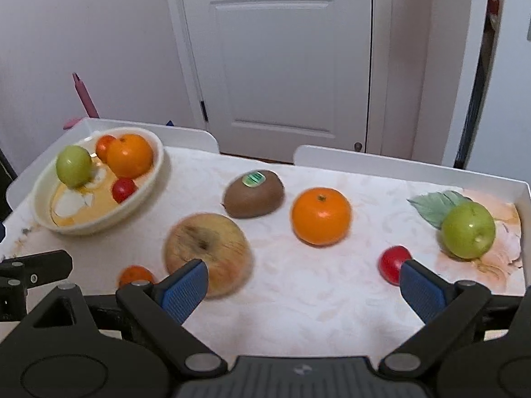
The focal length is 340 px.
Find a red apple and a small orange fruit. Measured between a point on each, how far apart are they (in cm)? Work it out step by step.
Red apple: pixel (391, 260), depth: about 27.9 cm
Small orange fruit: pixel (321, 210), depth: about 30.2 cm
Gap across the image: about 7.3 cm
Depth gap = 30.2 - 27.9 = 2.3 cm
Straight-line distance = sqrt(gap across the image^2 + depth gap^2) = sqrt(7.3^2 + 2.3^2) = 7.7 cm
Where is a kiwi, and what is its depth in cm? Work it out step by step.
Position in the image: (252, 194)
Edges: (222, 200), (283, 187)
Size in pixels = sqrt((283 - 222)^2 + (200 - 187)^2) = 62 px
Real size: about 6.4 cm
Distance from the camera = focal length * real size / size in pixels = 340 * 6.4 / 62 = 35.1 cm
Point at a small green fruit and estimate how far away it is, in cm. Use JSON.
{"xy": [467, 227], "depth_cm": 27.4}
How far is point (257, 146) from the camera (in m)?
1.570
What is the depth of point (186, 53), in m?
1.311
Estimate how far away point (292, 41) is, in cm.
116.8
